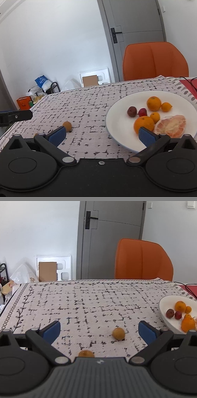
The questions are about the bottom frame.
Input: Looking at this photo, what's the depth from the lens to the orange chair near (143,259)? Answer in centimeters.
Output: 83.4 centimeters.
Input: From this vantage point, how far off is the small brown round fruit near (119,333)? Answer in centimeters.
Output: 25.4 centimeters.
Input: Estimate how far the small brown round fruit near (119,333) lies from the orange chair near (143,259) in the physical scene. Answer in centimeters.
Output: 70.2 centimeters.
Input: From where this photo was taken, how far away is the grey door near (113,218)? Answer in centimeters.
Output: 148.0 centimeters.
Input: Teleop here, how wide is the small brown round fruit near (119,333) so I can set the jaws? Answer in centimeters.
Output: 2.8 centimeters.
